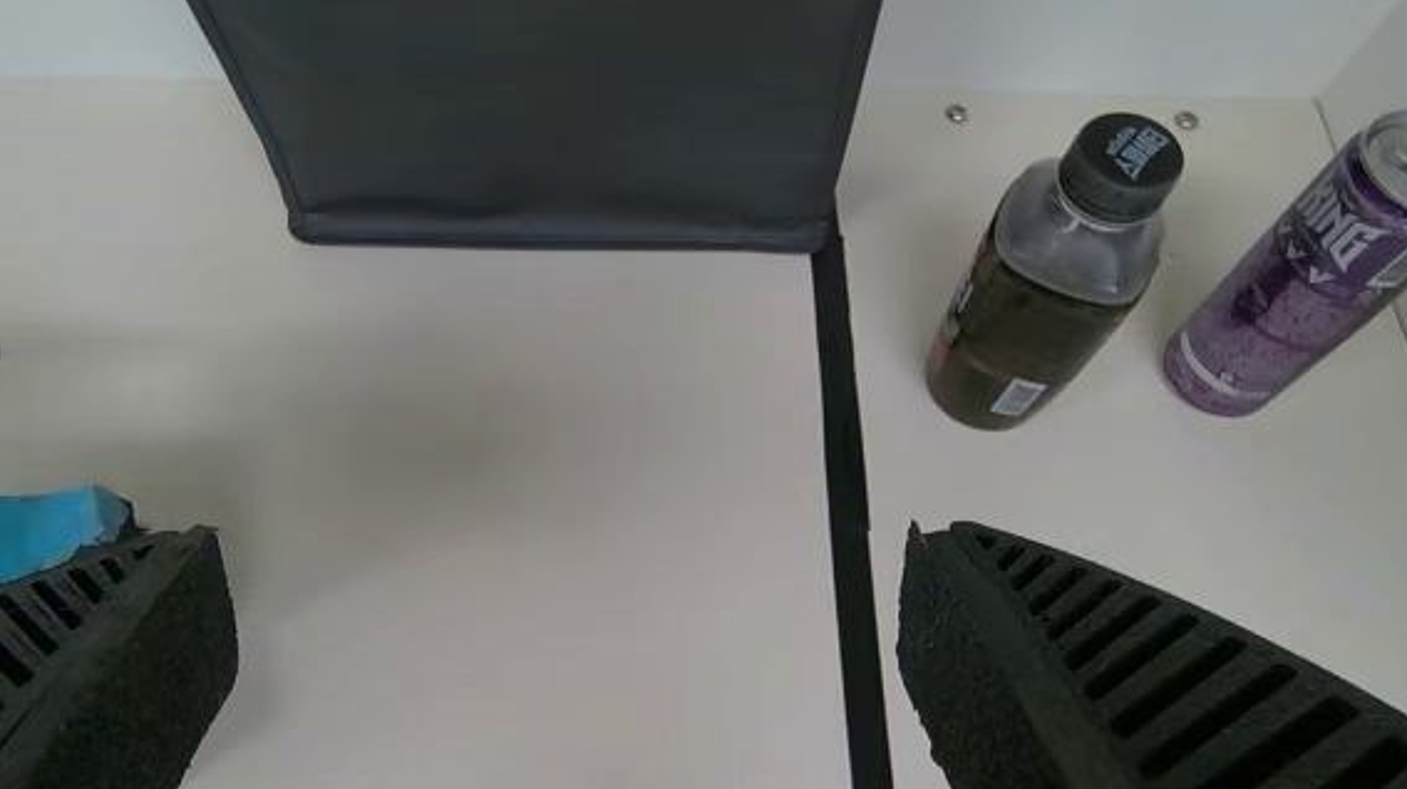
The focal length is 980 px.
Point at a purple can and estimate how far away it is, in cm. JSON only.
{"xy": [1308, 266], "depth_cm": 40.8}
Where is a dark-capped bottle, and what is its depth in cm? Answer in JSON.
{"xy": [1043, 284], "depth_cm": 39.1}
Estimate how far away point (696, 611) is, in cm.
45.3
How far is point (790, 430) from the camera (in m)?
0.496
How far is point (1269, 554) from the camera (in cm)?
47.2
